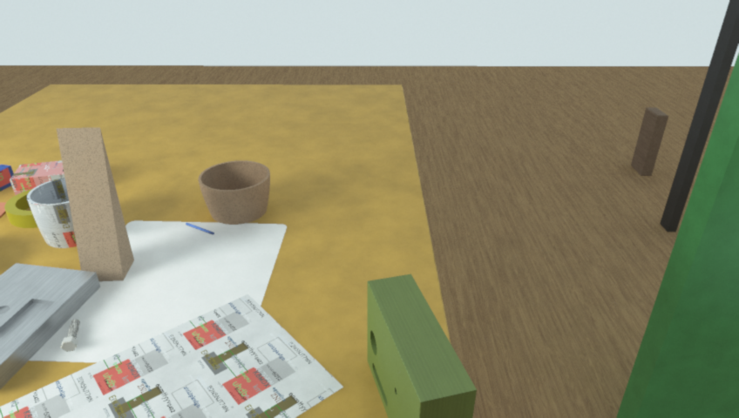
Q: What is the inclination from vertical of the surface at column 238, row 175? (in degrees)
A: 8
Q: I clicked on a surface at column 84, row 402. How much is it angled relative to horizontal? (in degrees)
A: 0
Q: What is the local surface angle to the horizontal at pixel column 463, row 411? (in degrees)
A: 90
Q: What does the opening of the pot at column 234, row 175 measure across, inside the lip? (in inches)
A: 4.2
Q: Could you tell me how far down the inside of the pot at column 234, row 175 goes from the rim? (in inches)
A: 2.6
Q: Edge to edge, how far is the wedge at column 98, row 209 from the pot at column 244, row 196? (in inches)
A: 5.3
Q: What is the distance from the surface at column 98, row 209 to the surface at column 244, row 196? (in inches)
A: 8.4
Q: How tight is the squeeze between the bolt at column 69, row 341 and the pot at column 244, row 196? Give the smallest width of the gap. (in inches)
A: 10.5
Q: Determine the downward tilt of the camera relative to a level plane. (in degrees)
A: 30
